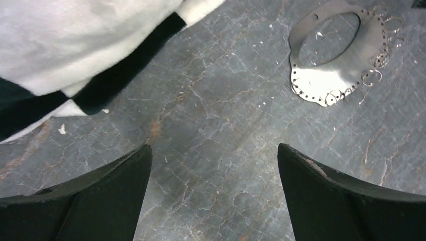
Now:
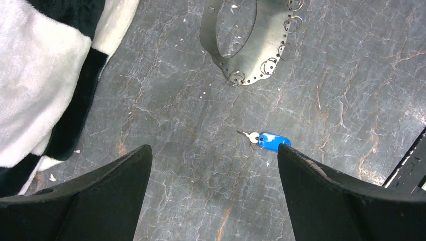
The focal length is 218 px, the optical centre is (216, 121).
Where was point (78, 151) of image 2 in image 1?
[106, 111]
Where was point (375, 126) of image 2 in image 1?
hidden
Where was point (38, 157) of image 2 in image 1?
[66, 98]
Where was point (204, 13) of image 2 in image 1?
[291, 28]
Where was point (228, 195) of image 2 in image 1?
[249, 222]
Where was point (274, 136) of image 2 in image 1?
hidden
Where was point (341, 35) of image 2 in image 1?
[403, 101]
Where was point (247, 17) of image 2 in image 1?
[328, 49]
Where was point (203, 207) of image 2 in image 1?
[218, 226]
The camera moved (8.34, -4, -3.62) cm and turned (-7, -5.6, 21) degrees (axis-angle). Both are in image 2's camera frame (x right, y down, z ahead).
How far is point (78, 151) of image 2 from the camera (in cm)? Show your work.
In image 1: (106, 111)
Lens distortion: small
Without the rotation = (106, 111) rotated by (7, 5.6, -21) degrees = (130, 121)
Disparity in x = 130 - 78 = 52 px
Pixels from centre = 130 - 216 = -86 px
Depth = (focal length * move right - pixels from centre * move ahead) / disparity = (218 * 8.34 - (-86) * (-3.62)) / 52 = (1818.12 - 311.32) / 52 = 1506.8 / 52 = 29.0 cm
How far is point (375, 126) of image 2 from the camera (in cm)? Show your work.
In image 1: hidden, so can't triangulate
Estimated depth: about 31.3 cm
